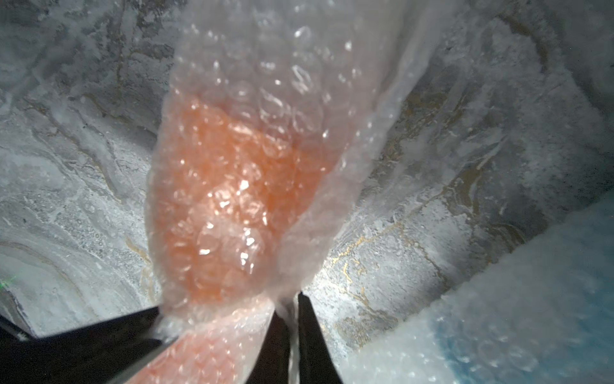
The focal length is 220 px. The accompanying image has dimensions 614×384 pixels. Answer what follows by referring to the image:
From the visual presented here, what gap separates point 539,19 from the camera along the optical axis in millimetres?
119

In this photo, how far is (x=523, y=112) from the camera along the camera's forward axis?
0.418ft

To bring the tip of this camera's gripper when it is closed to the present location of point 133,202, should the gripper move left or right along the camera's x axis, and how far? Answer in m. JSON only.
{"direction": "left", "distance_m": 0.139}

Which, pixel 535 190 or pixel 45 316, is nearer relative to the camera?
pixel 535 190

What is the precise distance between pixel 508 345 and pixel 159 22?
0.866 ft

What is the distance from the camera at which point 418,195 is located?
14.4 cm

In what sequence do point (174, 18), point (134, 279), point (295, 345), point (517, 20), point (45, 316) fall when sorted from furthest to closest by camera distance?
1. point (45, 316)
2. point (134, 279)
3. point (174, 18)
4. point (517, 20)
5. point (295, 345)

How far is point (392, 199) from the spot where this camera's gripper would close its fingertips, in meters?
0.093

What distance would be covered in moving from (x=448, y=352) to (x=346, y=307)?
7.0 cm

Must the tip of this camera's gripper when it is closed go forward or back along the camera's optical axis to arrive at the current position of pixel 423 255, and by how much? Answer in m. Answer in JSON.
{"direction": "forward", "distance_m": 0.055}

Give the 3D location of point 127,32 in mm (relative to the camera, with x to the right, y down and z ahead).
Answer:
(-125, -107, 156)

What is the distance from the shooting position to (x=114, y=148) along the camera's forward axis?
0.173m

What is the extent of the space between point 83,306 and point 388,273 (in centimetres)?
28.4

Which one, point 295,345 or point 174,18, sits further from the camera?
point 174,18

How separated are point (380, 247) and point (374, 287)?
0.097 ft

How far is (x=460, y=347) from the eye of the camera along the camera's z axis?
0.107m

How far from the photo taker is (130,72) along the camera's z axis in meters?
0.160

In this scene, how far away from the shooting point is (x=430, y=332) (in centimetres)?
12.3

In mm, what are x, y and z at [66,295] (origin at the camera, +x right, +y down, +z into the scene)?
(-229, 96, 209)

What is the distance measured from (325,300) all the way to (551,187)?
162 mm

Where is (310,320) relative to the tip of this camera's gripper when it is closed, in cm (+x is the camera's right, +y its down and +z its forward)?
(0.3, -0.7, -1.8)

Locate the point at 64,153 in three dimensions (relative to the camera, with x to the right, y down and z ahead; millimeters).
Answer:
(-198, -29, 180)

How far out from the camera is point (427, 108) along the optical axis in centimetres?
13.5

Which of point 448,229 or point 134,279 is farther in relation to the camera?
point 134,279

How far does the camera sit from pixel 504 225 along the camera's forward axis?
0.139 metres

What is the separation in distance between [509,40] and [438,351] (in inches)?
6.54

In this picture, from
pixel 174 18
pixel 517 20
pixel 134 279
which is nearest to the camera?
pixel 517 20
